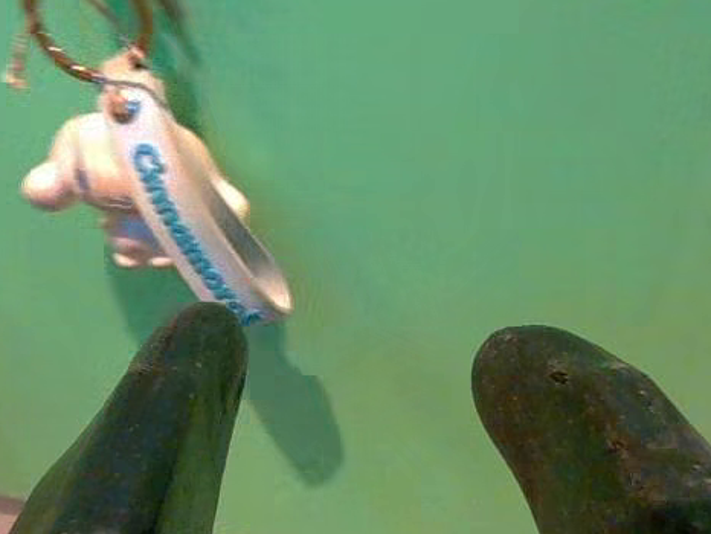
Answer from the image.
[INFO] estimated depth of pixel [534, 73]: 132 mm
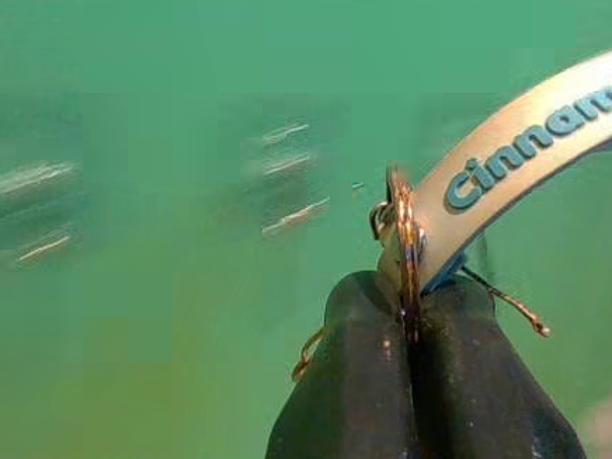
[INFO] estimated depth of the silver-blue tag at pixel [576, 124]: 74 mm
